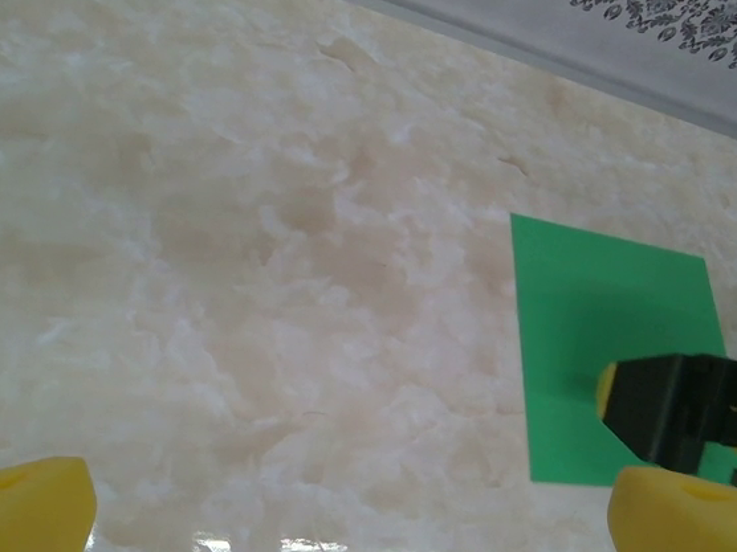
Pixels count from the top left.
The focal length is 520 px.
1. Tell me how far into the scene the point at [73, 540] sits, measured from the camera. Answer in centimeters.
8.4
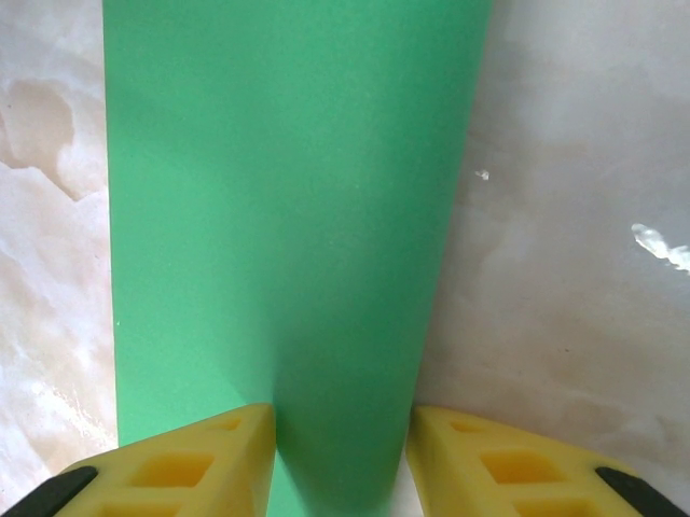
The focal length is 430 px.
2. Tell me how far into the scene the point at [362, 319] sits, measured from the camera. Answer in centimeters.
8.3
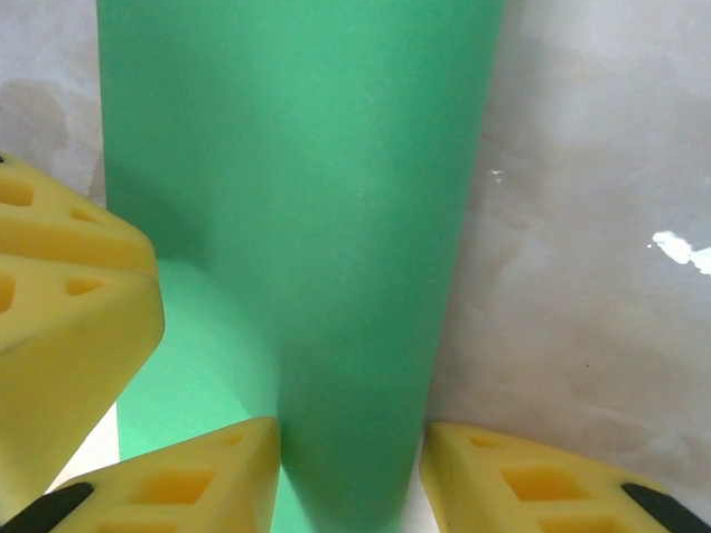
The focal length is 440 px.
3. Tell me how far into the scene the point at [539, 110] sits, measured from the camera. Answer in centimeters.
6.8
